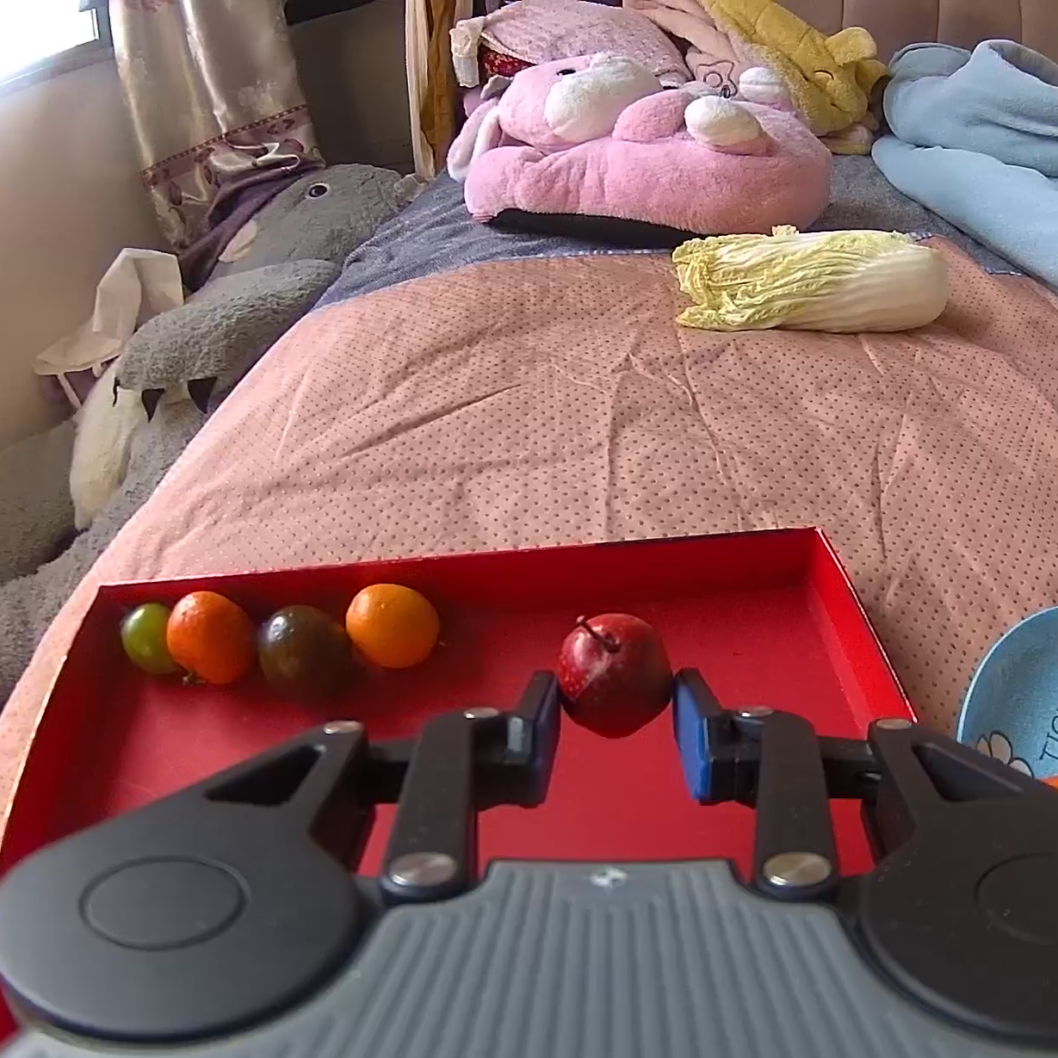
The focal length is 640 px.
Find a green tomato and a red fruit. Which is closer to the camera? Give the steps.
Green tomato: at (145, 627), depth ≈ 21.8 cm
Red fruit: at (613, 662), depth ≈ 13.5 cm
Compare the depths: 13.5 < 21.8
Answer: red fruit
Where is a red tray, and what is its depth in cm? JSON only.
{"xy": [762, 611], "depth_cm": 26.5}
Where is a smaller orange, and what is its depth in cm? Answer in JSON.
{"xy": [393, 623], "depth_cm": 22.8}
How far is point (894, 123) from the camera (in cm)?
91.4
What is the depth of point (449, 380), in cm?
38.7
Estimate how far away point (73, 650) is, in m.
0.20
